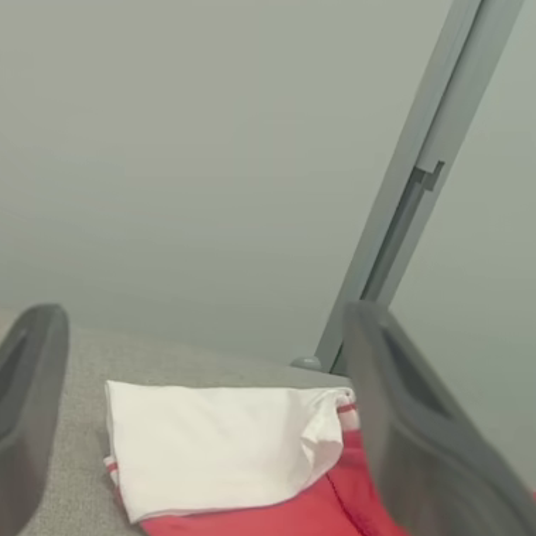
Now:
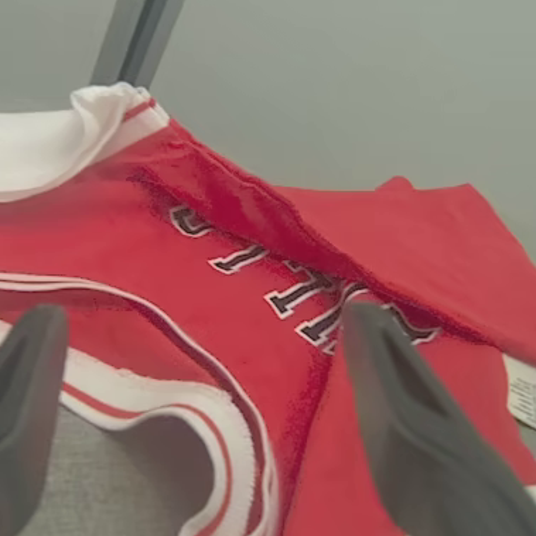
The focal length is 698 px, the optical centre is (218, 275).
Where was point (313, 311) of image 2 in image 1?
out of view
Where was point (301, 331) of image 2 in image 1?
out of view
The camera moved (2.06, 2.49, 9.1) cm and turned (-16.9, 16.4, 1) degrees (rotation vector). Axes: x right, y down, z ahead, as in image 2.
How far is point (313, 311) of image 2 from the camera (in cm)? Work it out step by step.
In image 1: out of view, so can't triangulate
Estimated depth ≈ 30.5 cm
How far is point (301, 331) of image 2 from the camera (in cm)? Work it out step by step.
In image 1: out of view, so can't triangulate
Estimated depth ≈ 29.2 cm
